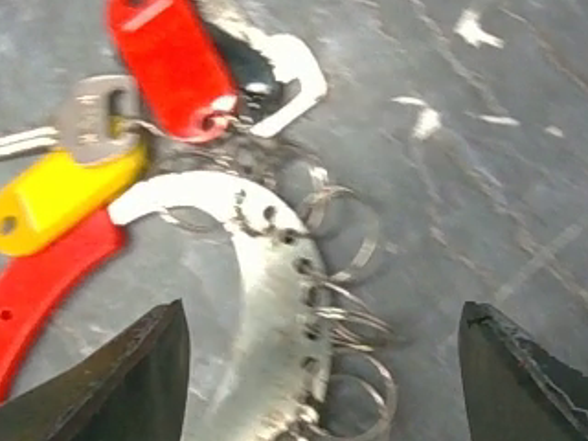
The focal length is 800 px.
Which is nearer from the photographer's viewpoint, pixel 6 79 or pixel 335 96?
pixel 335 96

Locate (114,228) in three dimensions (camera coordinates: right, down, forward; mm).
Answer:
(-46, 2, 206)

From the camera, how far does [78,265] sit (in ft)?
0.679

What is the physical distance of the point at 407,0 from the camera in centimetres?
19.5

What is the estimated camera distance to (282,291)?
0.199 metres

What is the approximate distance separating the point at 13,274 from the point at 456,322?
0.115 metres

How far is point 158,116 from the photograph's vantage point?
0.202 m

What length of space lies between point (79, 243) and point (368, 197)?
75mm

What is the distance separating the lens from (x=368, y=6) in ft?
0.646

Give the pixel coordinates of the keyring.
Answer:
(278,276)

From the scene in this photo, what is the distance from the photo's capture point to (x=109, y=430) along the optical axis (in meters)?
0.100

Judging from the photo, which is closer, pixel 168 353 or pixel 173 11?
pixel 168 353

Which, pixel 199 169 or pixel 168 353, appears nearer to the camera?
pixel 168 353

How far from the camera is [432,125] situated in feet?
0.631

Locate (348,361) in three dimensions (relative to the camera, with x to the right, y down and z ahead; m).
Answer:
(0.014, 0.035, 0.195)

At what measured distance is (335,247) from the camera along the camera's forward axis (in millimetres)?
197

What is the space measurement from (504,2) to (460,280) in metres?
0.068

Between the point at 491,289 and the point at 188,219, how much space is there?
78 mm
